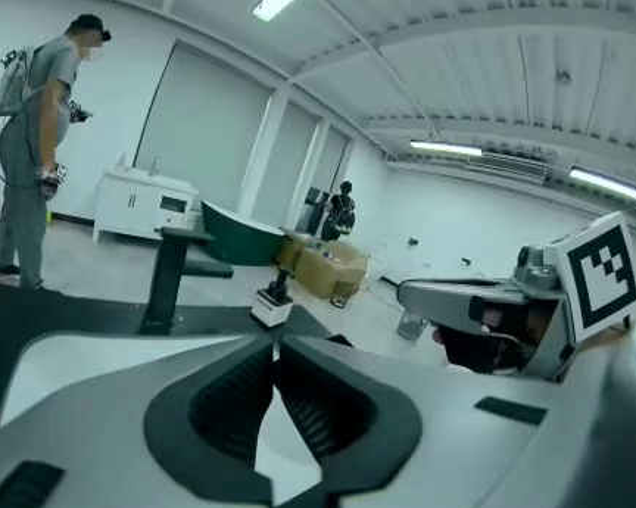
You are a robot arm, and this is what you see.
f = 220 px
What is the depth value of the spot at pixel (x=87, y=365)?
a) 0.33 metres
b) 0.23 metres
b)
Tell me how far into the scene the spot at pixel (x=374, y=287) sits, measured from the camera.
a) 1.96 metres
b) 4.14 metres
b)
Tell me the distance between the spot at pixel (x=374, y=287) and the spot at pixel (x=115, y=323).
a) 4.12 metres
b) 2.77 metres
c) 1.86 metres
a)
How far is the spot at pixel (x=427, y=136) to the spot at pixel (x=211, y=330)?
a) 0.44 metres
b) 2.03 metres
c) 0.95 metres
d) 4.35 metres
d)
Is the spot at pixel (x=211, y=330) nearer than 0.25 metres to the camera or not?
a) No
b) Yes
a)
